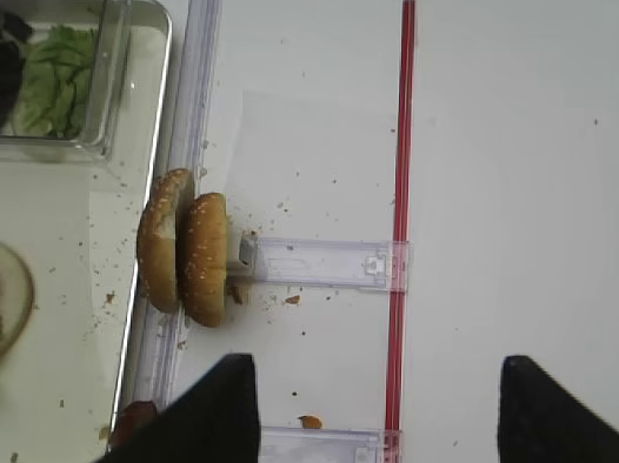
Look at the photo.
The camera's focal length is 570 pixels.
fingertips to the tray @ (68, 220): 39.6 cm
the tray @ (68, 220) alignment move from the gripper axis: left 23.1 cm, down 7.2 cm
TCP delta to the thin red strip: right 2.7 cm, up 8.0 cm, forward 42.7 cm
